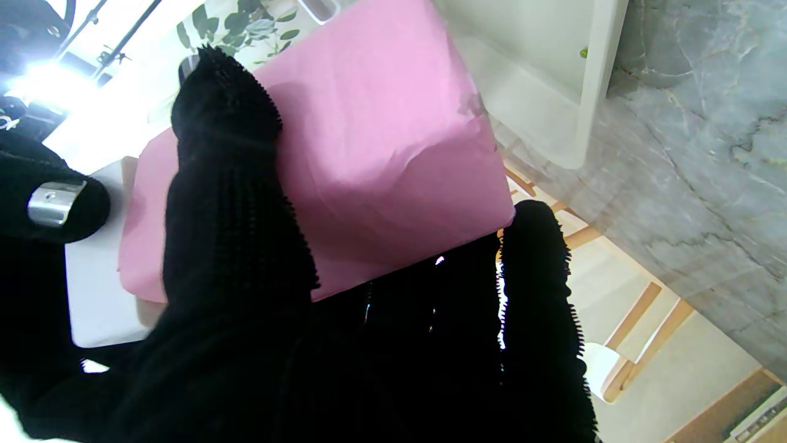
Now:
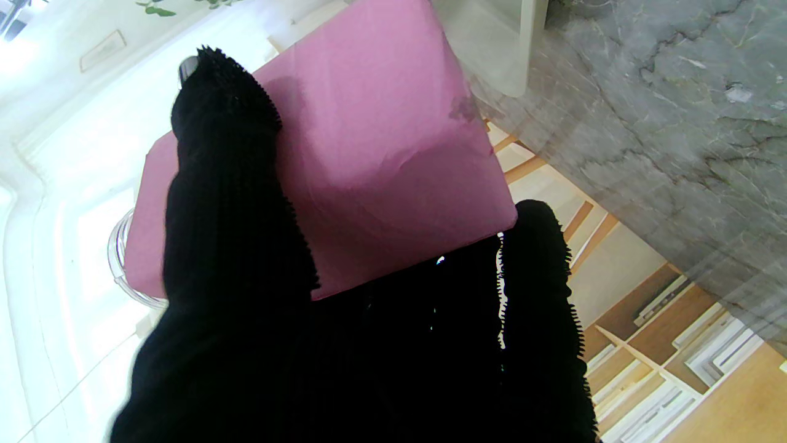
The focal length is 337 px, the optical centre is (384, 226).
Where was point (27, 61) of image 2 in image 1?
[107, 111]
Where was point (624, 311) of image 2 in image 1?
[709, 427]
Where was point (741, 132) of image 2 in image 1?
out of view
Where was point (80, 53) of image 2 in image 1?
[152, 106]
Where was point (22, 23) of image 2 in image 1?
[109, 76]
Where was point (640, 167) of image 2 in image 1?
[727, 255]
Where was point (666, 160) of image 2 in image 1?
[765, 251]
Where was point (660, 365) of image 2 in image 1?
out of view
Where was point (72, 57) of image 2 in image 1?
[145, 110]
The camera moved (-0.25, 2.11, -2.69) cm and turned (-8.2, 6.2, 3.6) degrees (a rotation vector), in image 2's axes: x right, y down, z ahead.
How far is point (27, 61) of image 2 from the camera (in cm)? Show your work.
Same point in image 1: (107, 111)
Lens distortion: too large to triangulate
Estimated depth ≈ 89.2 cm
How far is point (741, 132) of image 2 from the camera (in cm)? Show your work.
Same point in image 1: out of view, so can't triangulate
Estimated depth ≈ 18.3 cm
